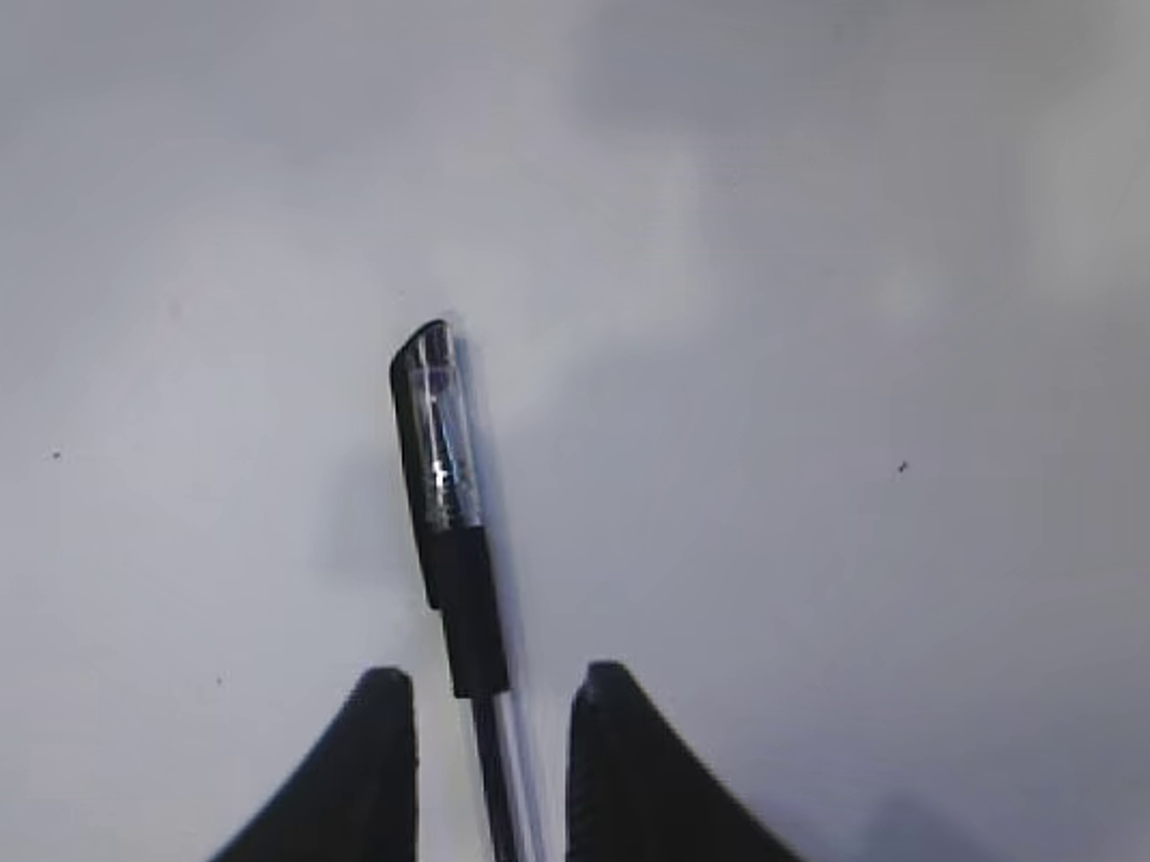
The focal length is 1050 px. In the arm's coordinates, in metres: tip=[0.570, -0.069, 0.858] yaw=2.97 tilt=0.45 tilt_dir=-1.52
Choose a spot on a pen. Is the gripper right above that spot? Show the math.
Pen: pixel (458, 581)
Going straight down, the gripper lands at: (519, 617)
Offset right in the picture ≈ -0.010 m
Offset up in the picture ≈ 0.007 m
Picture right, in the arm's axes = (cos(yaw), sin(yaw)) = (cos(2.97), sin(2.97)) = (-0.985, 0.171)
Picture up, in the arm's axes = (-sin(yaw), cos(yaw)) = (-0.171, -0.985)
Move = offset right × picture right + offset up × picture up = -0.010 × (-0.985, 0.171) + 0.007 × (-0.171, -0.985) = (0.009, -0.009) m
Target = tip + move = (0.570, -0.069) + (0.009, -0.009) = (0.579, -0.078) m
Distance to move = √(0.009² + (-0.009)²) = 0.013 m
Lined up (within 0.02 m)? 0.013 < 0.02, so yes
